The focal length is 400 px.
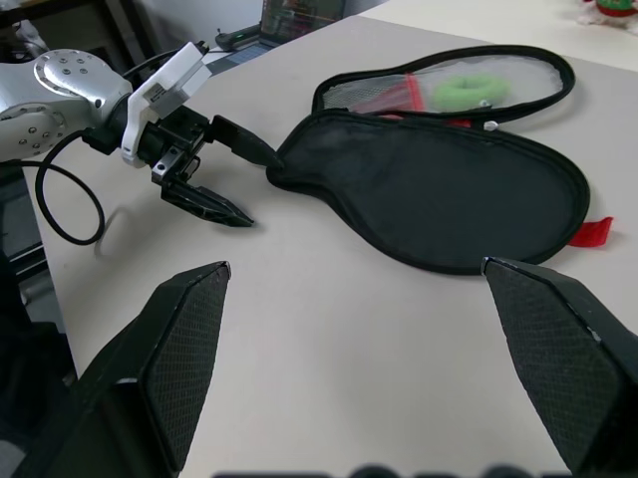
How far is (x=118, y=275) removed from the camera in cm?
32.4

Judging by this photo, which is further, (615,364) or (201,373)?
(201,373)

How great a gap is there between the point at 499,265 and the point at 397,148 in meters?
0.283

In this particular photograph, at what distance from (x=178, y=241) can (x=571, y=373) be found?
1.041ft

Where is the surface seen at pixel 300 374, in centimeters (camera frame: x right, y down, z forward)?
(-0.8, 8.1, 23.2)

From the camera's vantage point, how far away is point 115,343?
0.066 m

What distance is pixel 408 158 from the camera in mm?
352

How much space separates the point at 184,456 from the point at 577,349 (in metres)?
0.074

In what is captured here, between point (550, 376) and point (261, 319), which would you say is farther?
point (261, 319)

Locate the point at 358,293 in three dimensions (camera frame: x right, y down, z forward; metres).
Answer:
(0.031, 0.037, 0.269)

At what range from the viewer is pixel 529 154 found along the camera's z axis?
0.323m

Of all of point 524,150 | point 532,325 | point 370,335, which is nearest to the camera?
point 532,325

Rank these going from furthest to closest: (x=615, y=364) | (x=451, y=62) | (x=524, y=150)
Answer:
1. (x=451, y=62)
2. (x=524, y=150)
3. (x=615, y=364)

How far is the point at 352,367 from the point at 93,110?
0.287 m

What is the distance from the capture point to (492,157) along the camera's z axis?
33.1 cm

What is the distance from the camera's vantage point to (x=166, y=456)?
0.066 meters

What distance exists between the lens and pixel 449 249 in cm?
27.5

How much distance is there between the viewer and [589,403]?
0.065 meters

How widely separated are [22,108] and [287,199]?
213 millimetres

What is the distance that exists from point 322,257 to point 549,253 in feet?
0.509

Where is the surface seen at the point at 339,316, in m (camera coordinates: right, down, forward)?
(0.017, 0.051, 0.258)

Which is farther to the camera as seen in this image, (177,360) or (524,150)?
(524,150)

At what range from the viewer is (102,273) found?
0.329m
